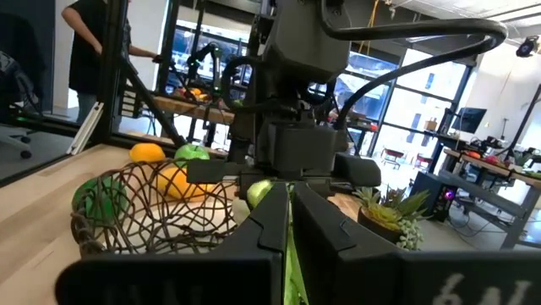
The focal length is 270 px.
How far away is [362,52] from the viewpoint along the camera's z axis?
438.8 centimetres

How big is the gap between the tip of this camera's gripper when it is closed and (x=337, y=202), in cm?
64.8

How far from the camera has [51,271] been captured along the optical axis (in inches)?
11.79

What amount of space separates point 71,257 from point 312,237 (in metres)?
0.363

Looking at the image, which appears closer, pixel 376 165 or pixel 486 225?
pixel 376 165

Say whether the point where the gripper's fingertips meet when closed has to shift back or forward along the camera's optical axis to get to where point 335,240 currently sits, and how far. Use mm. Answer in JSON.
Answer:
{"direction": "back", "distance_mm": 46}

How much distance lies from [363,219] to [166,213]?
0.374 meters

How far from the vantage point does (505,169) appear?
8.963 feet

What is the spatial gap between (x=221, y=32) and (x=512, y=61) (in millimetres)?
4265

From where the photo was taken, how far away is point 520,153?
9.635ft

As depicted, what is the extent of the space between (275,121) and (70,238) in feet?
1.045

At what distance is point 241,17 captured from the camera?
389.8cm

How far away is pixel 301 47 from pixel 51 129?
2.506ft

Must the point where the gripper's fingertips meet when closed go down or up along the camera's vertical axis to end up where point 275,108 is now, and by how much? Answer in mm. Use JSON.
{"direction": "up", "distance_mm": 56}

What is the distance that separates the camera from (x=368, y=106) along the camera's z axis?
4.565 meters

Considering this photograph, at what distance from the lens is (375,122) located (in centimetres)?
460.4

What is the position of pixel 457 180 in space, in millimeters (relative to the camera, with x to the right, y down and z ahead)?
(2324, 346, 3369)

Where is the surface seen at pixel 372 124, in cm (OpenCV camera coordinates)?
(172.0, -47.6, 459.3)

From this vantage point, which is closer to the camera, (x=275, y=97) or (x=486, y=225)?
(x=275, y=97)

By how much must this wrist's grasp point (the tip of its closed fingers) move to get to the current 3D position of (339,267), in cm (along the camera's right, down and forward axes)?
(0.4, 0.5, -5.2)

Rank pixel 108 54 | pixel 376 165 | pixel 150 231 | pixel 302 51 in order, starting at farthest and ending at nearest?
pixel 108 54, pixel 150 231, pixel 376 165, pixel 302 51

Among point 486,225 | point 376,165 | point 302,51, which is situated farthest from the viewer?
point 486,225

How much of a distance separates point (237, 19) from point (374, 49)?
2189 mm

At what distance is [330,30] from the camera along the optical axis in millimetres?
183

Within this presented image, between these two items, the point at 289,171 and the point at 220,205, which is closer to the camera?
the point at 289,171

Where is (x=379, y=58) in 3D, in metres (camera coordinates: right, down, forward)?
(1.778, -1.504, 4.407)

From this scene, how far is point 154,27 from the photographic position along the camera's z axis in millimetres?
3400
